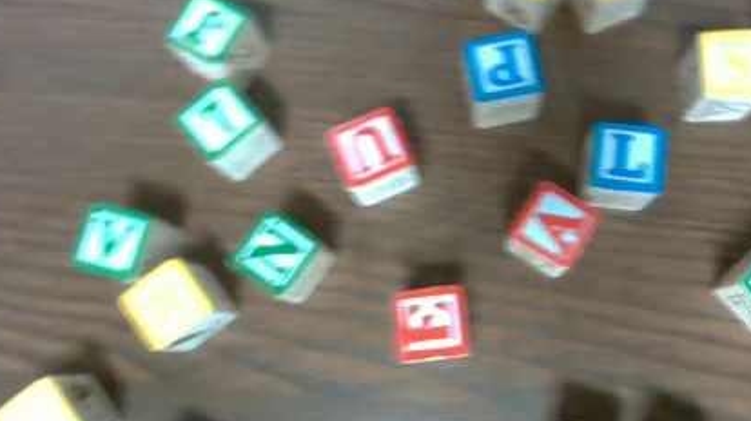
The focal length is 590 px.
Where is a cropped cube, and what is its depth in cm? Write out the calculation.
Position in the image: (178, 307)
Edge pixels: (137, 335), (215, 278)
Apparent size = √((215 - 137)² + (335 - 278)²) = 97 px
Real size ≈ 4.1 cm
Distance from the camera = focal length × real size / apparent size = 590 × 4.1 / 97 = 24.9 cm
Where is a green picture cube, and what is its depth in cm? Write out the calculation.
Position in the image: (283, 258)
Edge pixels: (249, 235), (319, 284)
Apparent size = √((319 - 249)² + (284 - 235)²) = 85 px
Real size ≈ 3.8 cm
Distance from the camera = focal length × real size / apparent size = 590 × 3.8 / 85 = 26.4 cm
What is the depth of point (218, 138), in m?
0.264
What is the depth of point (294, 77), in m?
0.298
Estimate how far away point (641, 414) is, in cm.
27.1
